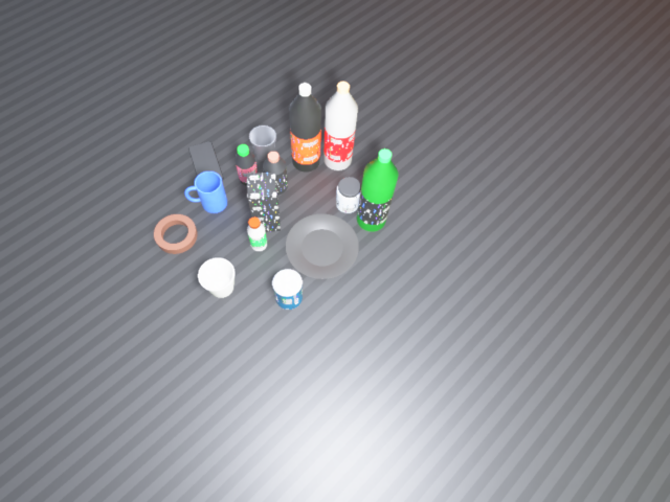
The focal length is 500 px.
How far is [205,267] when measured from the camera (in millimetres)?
1303

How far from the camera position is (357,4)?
6.206 ft

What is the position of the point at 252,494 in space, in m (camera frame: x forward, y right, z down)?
(1.138, -0.189, 0.559)

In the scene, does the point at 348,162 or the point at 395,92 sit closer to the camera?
the point at 348,162

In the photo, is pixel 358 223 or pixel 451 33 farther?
pixel 451 33

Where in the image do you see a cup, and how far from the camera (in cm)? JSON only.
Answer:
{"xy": [217, 277], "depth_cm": 136.7}

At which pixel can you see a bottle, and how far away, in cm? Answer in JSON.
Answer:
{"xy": [377, 191], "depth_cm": 126.7}

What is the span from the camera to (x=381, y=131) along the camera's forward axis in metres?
1.624

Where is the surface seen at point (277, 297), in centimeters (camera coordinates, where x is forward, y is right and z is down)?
(127.7, -14.7, 12.0)

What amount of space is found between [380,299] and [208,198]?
556mm

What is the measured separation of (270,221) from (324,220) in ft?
0.531

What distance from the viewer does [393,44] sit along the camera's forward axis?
180.5 cm

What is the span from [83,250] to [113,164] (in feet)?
0.970

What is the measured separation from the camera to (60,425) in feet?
3.890

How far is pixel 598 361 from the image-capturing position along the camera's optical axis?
4.305 feet

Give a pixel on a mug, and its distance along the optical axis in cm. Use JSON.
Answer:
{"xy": [209, 184], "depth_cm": 145.1}

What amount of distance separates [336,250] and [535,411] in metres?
0.666

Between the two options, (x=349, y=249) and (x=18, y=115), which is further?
(x=18, y=115)

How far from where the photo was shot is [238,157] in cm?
141.2

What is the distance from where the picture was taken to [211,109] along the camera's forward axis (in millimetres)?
1634
